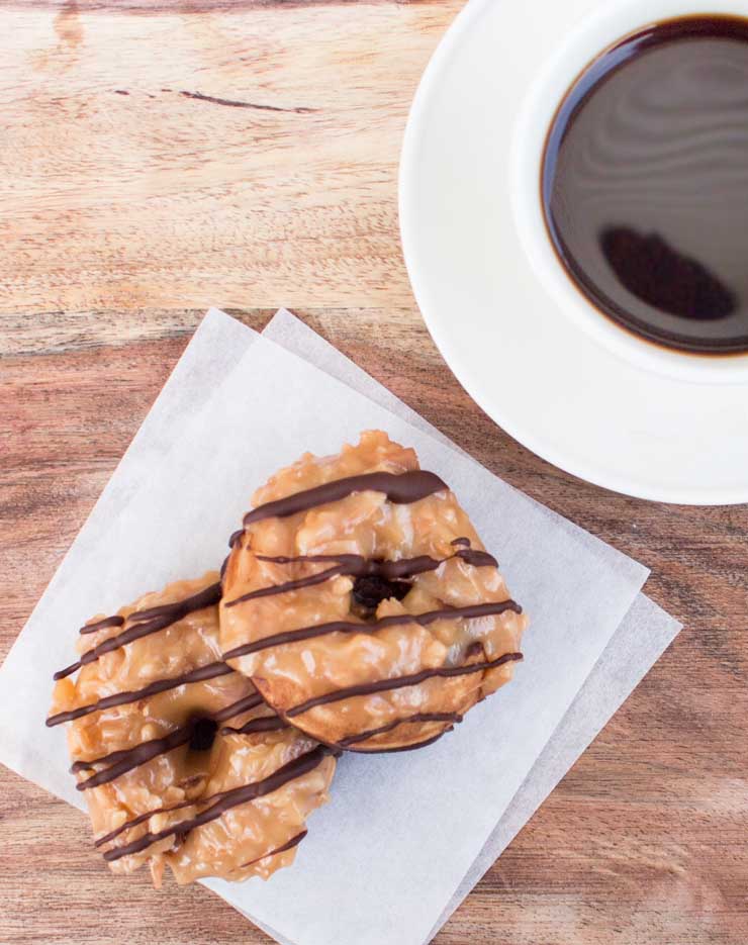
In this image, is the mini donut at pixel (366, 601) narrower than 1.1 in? No
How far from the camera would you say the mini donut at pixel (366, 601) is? 12.7 in.
